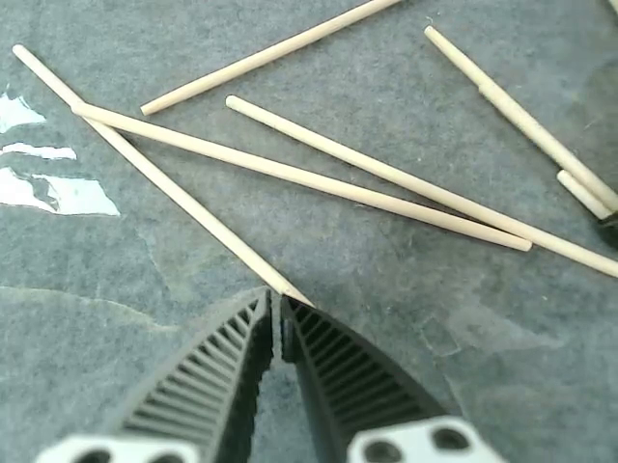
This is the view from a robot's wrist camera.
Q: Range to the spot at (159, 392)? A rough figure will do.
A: 87 mm
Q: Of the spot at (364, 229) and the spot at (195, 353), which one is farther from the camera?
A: The spot at (364, 229)
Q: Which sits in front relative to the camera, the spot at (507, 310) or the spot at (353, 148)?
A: The spot at (507, 310)
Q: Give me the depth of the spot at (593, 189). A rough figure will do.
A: 179 mm
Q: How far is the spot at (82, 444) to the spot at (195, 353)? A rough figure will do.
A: 30 mm
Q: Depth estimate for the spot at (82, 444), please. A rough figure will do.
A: 72 mm
